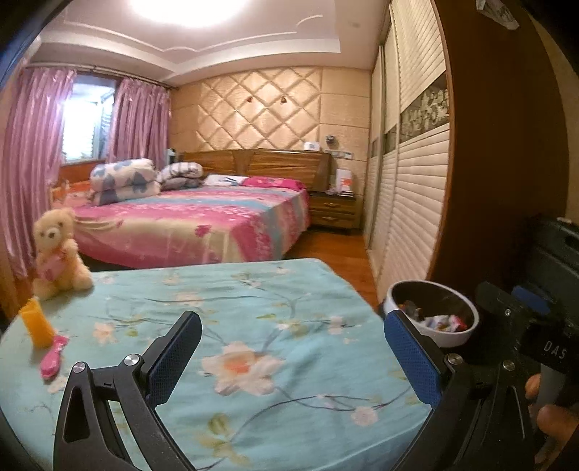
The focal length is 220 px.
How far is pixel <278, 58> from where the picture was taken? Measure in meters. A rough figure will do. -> Around 2.0 metres.
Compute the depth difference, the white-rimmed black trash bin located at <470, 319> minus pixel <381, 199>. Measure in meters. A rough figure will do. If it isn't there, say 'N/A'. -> Around -1.4 metres.
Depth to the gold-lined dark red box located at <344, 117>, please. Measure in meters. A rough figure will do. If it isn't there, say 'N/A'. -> N/A
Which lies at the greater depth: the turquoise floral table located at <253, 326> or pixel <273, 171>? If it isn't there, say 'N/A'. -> Pixel <273, 171>.
